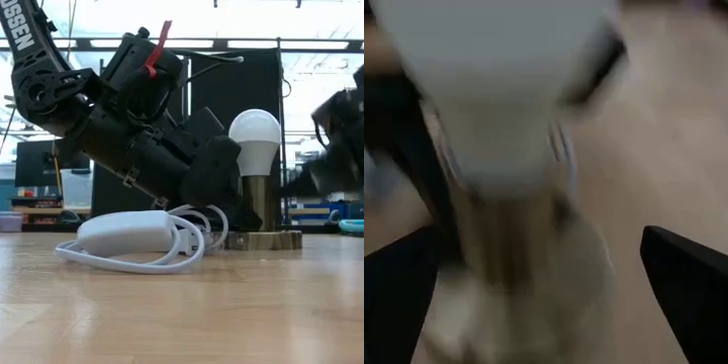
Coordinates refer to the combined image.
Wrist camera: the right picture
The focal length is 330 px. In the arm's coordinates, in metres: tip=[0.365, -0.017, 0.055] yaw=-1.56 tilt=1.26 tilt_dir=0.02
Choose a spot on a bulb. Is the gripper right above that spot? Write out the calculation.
Bulb: at (484, 82)
Spot straight below the gripper: (536, 324)
Offset right in the picture: about -0.014 m
Offset up in the picture: about -0.002 m
Picture right, in the arm's axes = (cos(yaw), sin(yaw)) = (cos(-1.56), sin(-1.56)) = (0.011, -1.000)
Picture up, in the arm's axes = (-sin(yaw), cos(yaw)) = (1.000, 0.011)
Move = offset right * picture right + offset up * picture up = -0.014 * (0.011, -1.000) + (-0.002) * (1.000, 0.011) = (-0.002, 0.014) m
Goal = tip + move = (0.365, -0.017) + (-0.002, 0.014) = (0.363, -0.003) m
Distance to move = sqrt((-0.002)^2 + 0.014^2) = 0.014 m
Lined up (within 0.02 m)? 0.014 < 0.02, so yes
